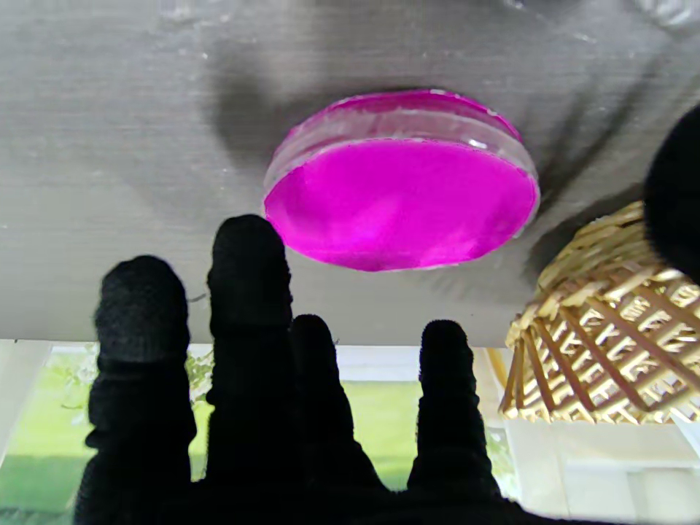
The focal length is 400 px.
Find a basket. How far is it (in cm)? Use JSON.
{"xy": [620, 340], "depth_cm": 13.2}
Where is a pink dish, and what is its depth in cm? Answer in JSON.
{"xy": [403, 183], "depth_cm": 11.2}
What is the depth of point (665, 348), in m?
0.121
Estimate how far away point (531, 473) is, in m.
0.383
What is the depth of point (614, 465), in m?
0.382
